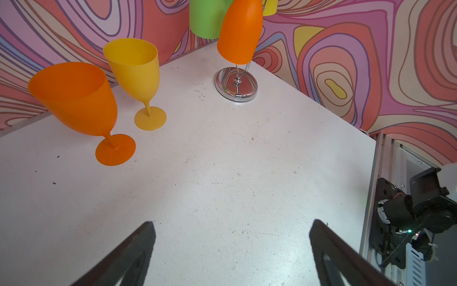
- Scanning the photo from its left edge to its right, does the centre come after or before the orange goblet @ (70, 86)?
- After.
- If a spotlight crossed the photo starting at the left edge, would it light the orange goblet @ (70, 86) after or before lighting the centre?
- Before.
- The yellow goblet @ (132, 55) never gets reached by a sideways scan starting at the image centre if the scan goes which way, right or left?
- Right.
